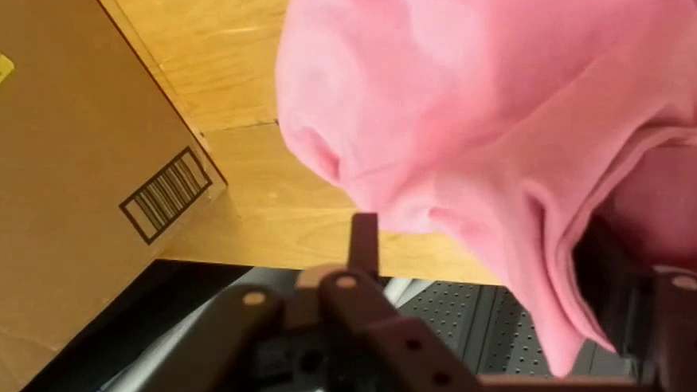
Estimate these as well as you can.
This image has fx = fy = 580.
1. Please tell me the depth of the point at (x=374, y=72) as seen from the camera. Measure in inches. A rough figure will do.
11 in
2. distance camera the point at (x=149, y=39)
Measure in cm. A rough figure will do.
43 cm
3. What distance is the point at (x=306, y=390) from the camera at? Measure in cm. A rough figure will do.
12 cm
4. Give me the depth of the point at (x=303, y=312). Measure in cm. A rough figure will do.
12 cm
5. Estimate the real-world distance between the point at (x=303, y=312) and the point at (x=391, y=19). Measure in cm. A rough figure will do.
18 cm
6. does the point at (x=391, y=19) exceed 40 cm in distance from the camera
No
